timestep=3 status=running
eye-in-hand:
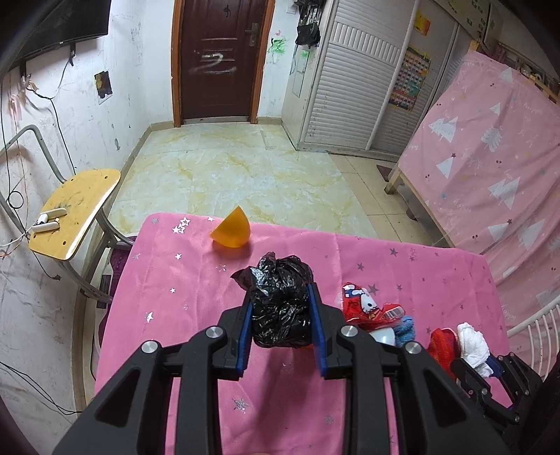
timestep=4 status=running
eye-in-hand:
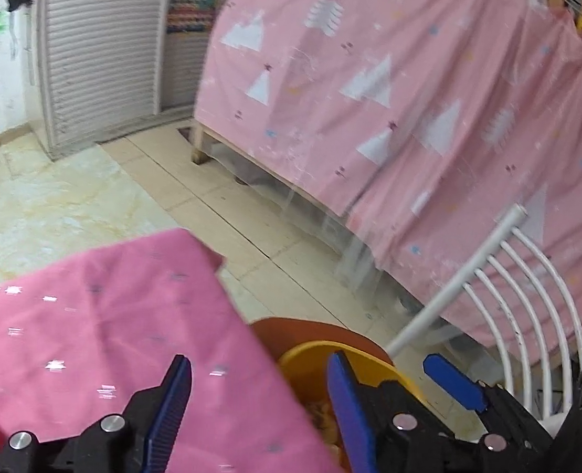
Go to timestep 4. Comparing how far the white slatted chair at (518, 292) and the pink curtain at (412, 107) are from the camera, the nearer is the white slatted chair.
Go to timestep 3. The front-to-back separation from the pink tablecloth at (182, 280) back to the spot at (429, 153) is 0.976 m.
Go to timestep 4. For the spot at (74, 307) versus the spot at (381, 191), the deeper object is the spot at (381, 191).
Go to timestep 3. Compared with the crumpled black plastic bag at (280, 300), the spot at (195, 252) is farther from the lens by 0.101 m.
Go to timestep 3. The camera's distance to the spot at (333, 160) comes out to 1.839 m.
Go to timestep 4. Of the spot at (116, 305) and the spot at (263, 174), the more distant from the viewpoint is the spot at (263, 174).
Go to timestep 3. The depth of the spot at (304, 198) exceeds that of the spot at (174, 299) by 1.268 m.
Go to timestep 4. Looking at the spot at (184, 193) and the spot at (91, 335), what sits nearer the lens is the spot at (91, 335).
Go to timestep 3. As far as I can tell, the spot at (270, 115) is 2.086 m from the camera.
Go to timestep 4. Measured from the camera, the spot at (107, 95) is 1.543 m away.
